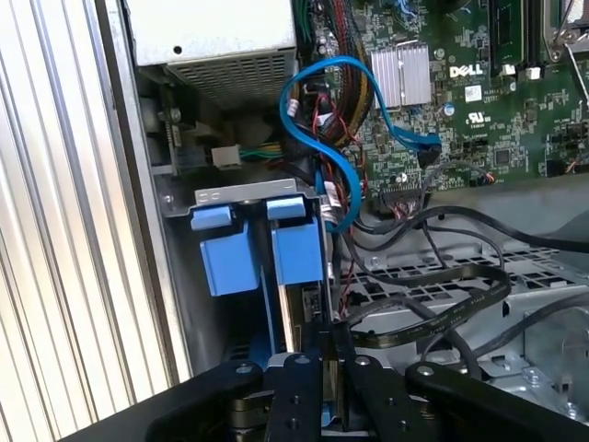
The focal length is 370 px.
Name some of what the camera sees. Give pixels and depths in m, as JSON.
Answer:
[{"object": "blue-framed disk", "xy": [295, 295], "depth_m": 0.176}]

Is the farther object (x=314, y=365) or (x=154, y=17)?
(x=154, y=17)

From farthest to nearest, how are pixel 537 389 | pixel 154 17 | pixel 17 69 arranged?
pixel 17 69
pixel 537 389
pixel 154 17

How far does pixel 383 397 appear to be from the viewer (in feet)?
0.286

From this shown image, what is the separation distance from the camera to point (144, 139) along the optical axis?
14.4 centimetres

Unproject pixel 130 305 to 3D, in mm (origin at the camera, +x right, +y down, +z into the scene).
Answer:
(-147, 71, 326)

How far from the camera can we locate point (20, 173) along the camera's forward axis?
0.988 feet

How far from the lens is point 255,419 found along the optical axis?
9.9 cm

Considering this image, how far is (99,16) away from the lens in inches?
5.17

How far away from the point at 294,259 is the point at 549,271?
0.215 meters

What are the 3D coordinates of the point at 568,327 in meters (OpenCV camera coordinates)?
(0.151, 0.056, 0.198)

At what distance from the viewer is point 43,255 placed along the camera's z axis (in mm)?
313

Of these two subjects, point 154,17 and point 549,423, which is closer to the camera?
point 549,423

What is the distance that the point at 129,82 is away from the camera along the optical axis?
0.449ft

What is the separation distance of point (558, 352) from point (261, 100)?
240mm

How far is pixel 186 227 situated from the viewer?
17.1cm

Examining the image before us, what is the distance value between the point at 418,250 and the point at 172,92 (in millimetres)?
243

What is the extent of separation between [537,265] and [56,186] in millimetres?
395
